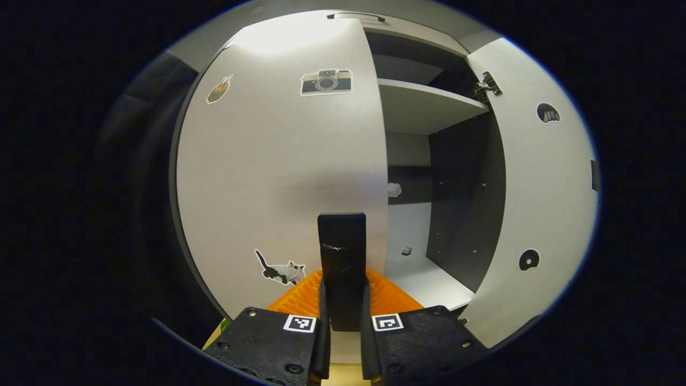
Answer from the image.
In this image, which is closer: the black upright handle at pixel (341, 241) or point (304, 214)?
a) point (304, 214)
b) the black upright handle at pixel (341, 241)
b)
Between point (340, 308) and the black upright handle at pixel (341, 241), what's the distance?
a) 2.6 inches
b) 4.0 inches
a)
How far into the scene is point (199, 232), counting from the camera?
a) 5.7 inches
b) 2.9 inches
a)
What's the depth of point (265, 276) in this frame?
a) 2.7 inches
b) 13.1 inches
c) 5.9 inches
c)
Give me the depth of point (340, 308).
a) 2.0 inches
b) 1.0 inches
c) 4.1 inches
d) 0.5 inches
c)
